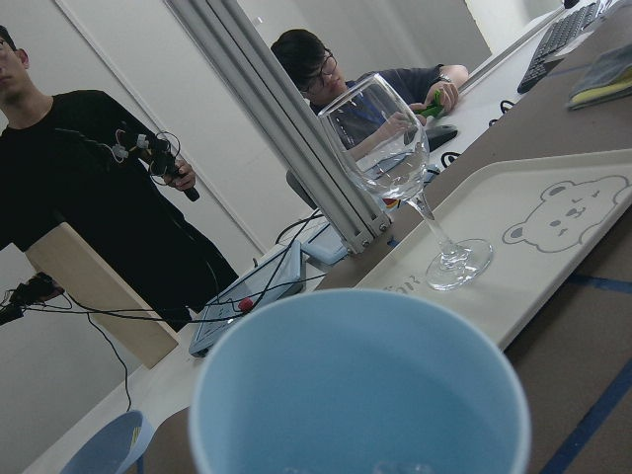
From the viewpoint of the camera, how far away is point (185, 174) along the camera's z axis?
51.55 inches

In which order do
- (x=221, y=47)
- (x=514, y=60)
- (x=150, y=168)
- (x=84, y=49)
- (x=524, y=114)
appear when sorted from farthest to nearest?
(x=84, y=49)
(x=514, y=60)
(x=150, y=168)
(x=524, y=114)
(x=221, y=47)

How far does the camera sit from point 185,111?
233.2 cm

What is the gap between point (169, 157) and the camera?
1154 mm

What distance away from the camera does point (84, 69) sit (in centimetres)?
212.7

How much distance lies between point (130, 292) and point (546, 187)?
3.118 ft

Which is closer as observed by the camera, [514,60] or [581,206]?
[581,206]

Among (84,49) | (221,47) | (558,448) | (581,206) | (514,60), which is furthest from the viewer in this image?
(84,49)

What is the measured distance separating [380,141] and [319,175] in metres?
0.20

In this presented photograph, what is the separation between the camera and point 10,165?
0.98 meters

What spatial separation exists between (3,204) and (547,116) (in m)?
1.04

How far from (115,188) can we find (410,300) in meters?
1.09

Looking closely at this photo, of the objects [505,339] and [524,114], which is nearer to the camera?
[505,339]

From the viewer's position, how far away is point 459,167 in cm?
64.4

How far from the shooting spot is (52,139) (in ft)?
3.34

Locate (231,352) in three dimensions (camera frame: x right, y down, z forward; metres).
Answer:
(-0.032, 0.043, 0.174)

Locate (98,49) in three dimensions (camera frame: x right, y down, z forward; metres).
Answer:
(-1.015, -0.883, 2.130)

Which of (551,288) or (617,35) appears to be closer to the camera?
(551,288)

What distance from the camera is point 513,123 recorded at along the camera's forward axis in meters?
0.65

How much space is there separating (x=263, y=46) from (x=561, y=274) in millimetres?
403

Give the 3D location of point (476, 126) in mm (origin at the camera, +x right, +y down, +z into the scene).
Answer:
(364, -257, 1047)

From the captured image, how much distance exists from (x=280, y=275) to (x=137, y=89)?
1702 millimetres

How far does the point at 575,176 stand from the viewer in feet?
1.46
